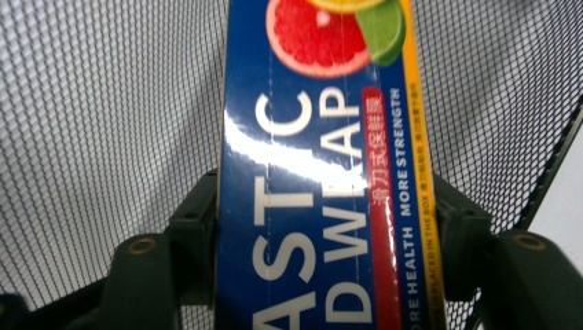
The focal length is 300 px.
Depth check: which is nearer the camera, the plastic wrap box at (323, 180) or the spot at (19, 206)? the plastic wrap box at (323, 180)
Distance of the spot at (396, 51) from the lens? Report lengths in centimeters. about 7.4 centimetres
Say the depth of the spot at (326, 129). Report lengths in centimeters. about 7.3 centimetres
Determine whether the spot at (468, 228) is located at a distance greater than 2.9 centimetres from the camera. yes
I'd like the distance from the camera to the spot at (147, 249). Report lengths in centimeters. about 6.6 centimetres
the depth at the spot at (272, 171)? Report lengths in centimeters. about 7.3 centimetres
